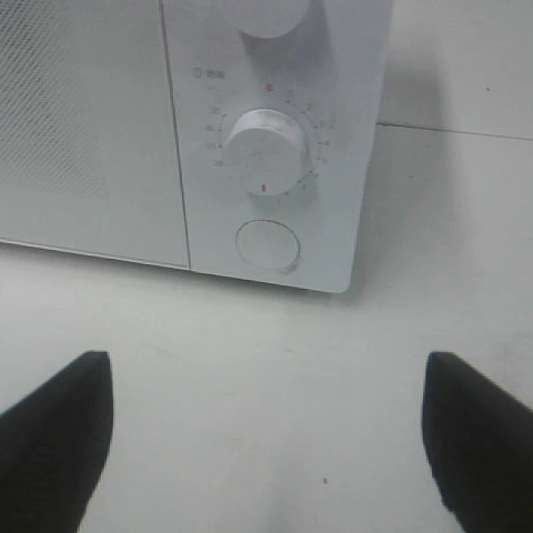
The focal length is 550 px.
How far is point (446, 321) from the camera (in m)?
0.327
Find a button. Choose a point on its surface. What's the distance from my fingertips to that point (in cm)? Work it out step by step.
Where the fingertips would meet: pixel (270, 389), depth: about 12.0 cm
Button: pixel (267, 243), depth: about 30.2 cm
Ahead = object depth - fingertip depth = 30.2 - 12.0 = 18.2 cm
Right of the fingertips: about -0.2 cm
Down from the fingertips: about -3.2 cm
Distance = sqrt(ahead^2 + right^2 + down^2) = sqrt(18.2^2 + (-0.2)^2 + (-3.2)^2) = 18.5 cm
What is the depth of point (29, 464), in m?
0.078
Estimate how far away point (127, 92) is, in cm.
26.3
